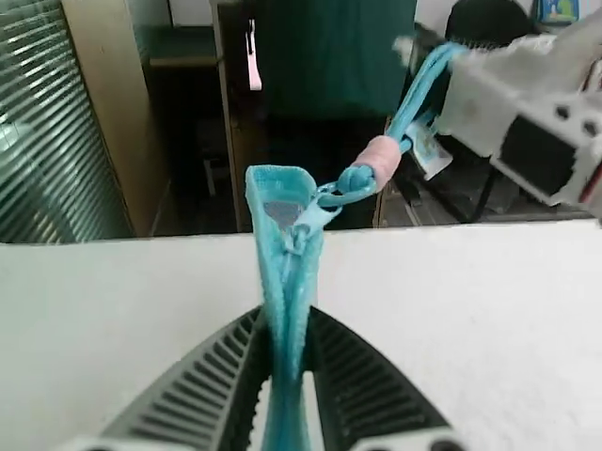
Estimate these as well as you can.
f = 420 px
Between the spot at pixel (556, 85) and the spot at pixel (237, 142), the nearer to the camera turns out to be the spot at pixel (556, 85).
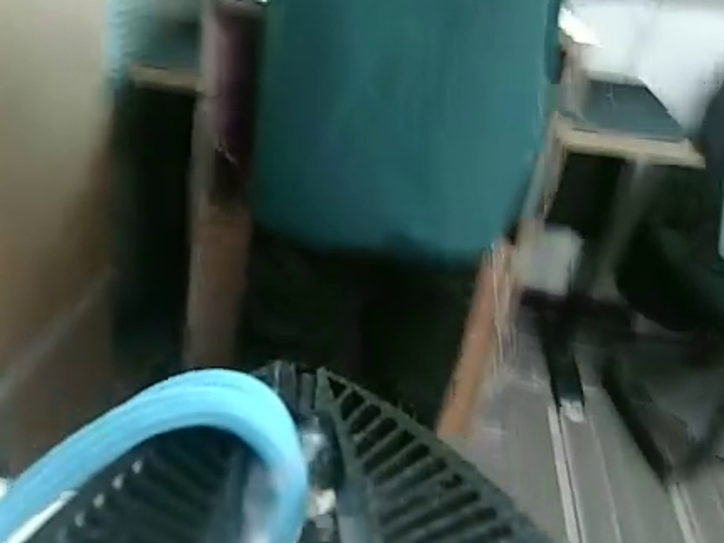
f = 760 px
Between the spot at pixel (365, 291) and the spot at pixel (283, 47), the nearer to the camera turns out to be the spot at pixel (283, 47).
